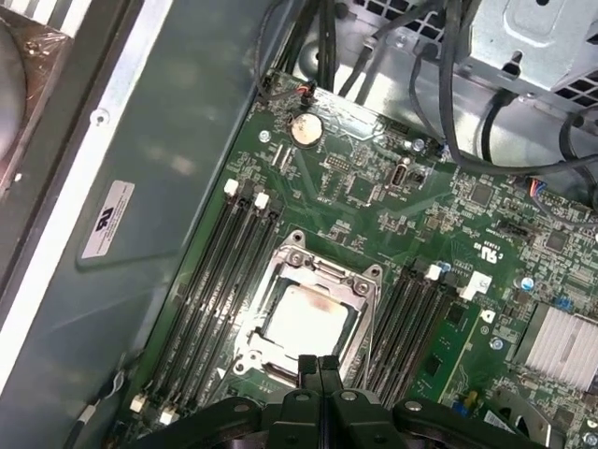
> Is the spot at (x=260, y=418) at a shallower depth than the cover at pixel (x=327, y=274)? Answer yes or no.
Yes
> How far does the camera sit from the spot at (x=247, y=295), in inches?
9.5 in
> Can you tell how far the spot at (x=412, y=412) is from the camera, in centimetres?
10.5 cm
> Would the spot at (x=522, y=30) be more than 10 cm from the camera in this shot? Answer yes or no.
Yes
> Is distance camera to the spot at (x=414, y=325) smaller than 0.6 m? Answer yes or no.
Yes
